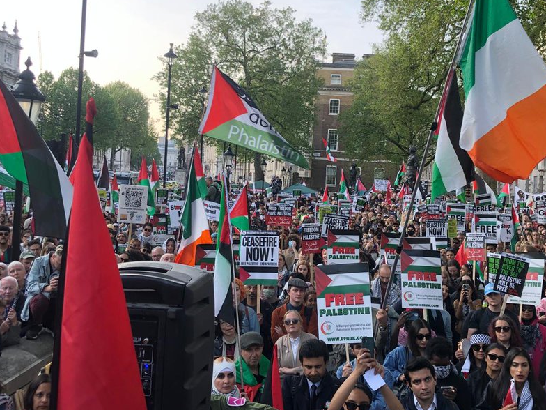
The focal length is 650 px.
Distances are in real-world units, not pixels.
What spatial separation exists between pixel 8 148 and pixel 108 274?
19.0 feet

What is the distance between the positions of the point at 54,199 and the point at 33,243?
6.61 metres

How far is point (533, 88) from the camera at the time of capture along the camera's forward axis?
553 centimetres

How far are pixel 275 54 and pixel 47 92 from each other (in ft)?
117

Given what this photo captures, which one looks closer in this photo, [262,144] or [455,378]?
[455,378]

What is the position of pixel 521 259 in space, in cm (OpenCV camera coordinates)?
(305, 66, 787)

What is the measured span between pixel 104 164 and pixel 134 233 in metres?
4.69

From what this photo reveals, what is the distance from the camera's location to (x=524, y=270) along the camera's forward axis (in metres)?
7.80

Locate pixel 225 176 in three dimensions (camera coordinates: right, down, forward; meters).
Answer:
(-0.53, -0.32, 7.40)

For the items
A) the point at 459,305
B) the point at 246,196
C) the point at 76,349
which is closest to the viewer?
the point at 76,349

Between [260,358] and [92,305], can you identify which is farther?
[260,358]

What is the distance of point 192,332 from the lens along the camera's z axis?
9.43 feet

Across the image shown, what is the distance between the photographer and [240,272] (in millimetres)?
8887

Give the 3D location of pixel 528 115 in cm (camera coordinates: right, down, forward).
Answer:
(222, -78, 551)

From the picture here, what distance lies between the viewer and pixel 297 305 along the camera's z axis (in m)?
8.05

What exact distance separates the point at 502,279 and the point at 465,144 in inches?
114

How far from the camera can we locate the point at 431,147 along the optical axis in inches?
1680

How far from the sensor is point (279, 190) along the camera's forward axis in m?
41.6

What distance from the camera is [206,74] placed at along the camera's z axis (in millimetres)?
50569

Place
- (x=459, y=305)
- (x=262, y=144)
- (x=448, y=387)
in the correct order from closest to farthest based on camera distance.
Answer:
1. (x=448, y=387)
2. (x=262, y=144)
3. (x=459, y=305)

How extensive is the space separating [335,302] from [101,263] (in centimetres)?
362

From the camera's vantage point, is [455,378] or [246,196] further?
[246,196]

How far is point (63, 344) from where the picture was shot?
8.22ft
